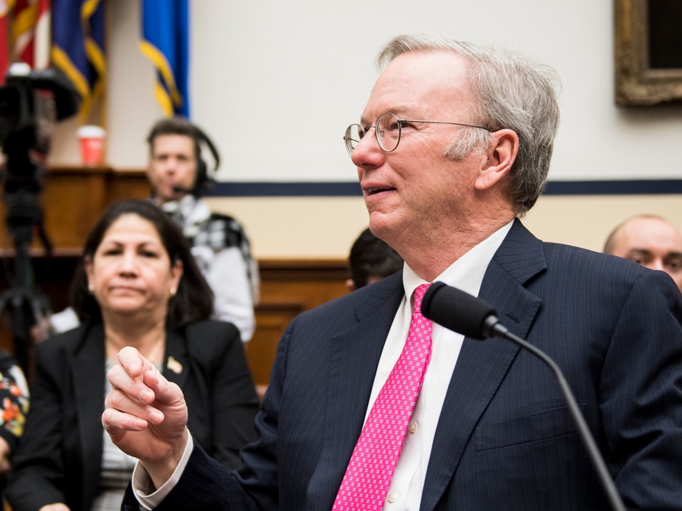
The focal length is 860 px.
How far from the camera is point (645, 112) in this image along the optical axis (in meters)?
4.36

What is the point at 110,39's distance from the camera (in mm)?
4683

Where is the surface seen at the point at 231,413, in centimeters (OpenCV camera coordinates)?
(-32, 46, 249)

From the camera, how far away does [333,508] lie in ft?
4.70

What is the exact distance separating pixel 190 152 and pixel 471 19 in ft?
5.88

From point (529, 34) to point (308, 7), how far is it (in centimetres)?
116

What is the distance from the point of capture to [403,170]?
1570 mm

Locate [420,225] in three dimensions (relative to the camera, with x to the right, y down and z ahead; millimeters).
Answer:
(145, -54, 1570)

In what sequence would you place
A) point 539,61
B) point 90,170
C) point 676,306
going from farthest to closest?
point 90,170 > point 539,61 > point 676,306

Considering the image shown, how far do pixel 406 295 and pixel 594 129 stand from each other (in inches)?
121

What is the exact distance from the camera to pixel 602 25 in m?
4.41

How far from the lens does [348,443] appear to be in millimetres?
1490

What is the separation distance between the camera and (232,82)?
460 cm

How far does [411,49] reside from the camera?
1.66 m

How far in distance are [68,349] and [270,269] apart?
191 centimetres

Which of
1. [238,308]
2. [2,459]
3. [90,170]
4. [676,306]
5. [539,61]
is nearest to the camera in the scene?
[676,306]

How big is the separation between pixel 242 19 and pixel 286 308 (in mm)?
1566

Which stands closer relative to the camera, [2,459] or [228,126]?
[2,459]

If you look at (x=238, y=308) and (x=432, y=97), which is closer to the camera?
(x=432, y=97)

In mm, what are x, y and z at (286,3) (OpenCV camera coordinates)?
(-292, -1344, 4587)

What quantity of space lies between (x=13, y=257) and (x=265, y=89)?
5.08 ft

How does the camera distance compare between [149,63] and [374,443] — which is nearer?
[374,443]

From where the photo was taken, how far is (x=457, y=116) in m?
1.57
